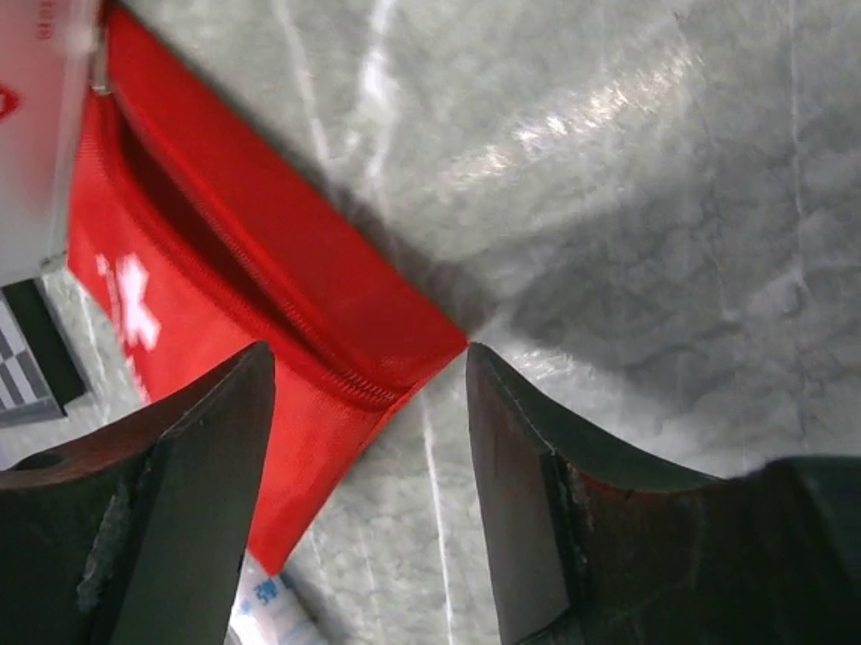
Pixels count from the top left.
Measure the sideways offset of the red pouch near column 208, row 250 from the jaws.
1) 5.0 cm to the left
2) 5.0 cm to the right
1
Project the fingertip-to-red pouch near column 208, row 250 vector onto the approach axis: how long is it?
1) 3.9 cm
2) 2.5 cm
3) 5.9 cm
1
